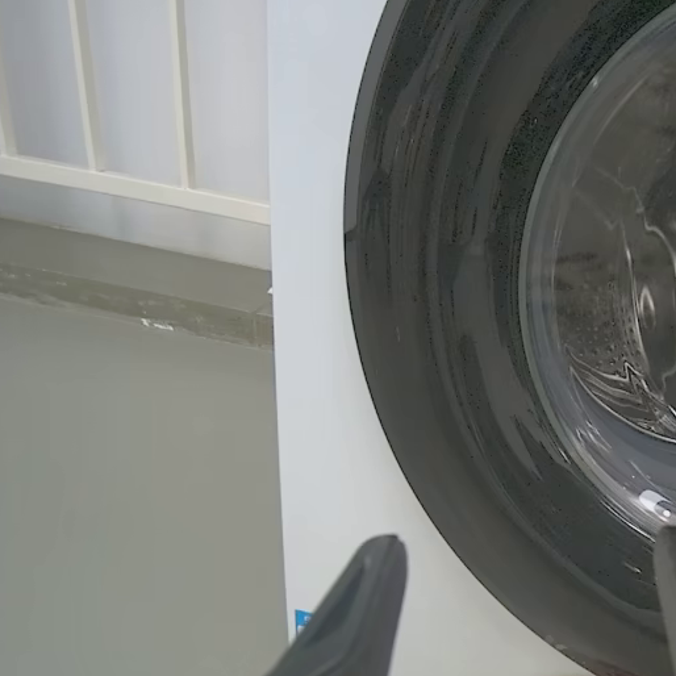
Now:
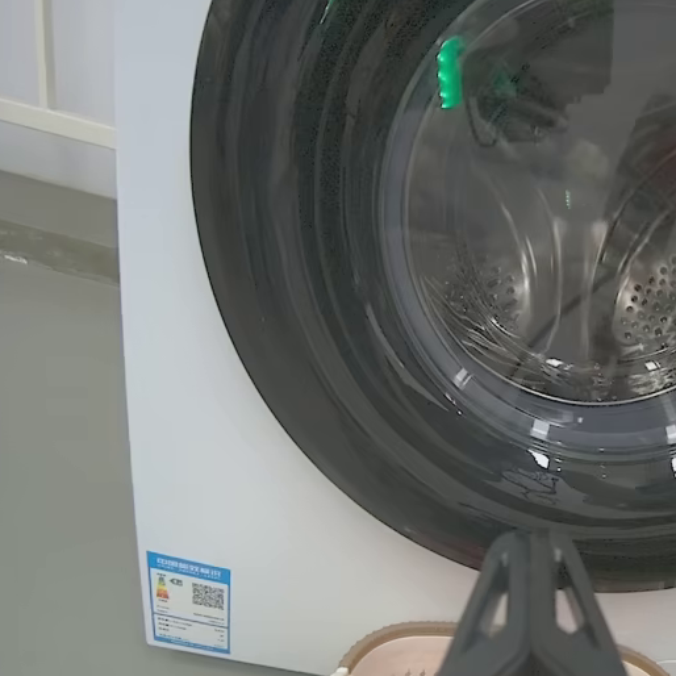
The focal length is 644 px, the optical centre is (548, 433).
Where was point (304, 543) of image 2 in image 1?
[436, 592]
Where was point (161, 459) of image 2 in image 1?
[304, 513]
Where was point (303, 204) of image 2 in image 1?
[436, 266]
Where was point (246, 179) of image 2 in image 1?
[385, 247]
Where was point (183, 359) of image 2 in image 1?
[325, 419]
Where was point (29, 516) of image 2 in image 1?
[182, 565]
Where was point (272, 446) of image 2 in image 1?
[407, 498]
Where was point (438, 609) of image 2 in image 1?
[568, 658]
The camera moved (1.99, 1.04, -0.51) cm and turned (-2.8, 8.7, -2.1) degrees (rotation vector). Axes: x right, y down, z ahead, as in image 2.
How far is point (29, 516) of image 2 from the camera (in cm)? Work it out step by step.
Same point in image 1: (182, 565)
Lens distortion: too large to triangulate
Depth by eye: about 56.1 cm
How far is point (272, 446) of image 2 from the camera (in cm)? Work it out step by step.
Same point in image 1: (407, 498)
Lens distortion: small
Corrected for the turn = (407, 498) rotated by (2.8, -8.7, 2.1) degrees = (299, 461)
Shift in x = 299 - 272 = 27 px
Pixels from centre = 299 - 548 = -249 px
Depth = (focal length * move right - pixels from centre * move ahead) / shift = (644 * 1.99 - (-249) * (-0.51)) / 27 = (1281.56 - 126.99) / 27 = 1154.57 / 27 = 42.8 cm
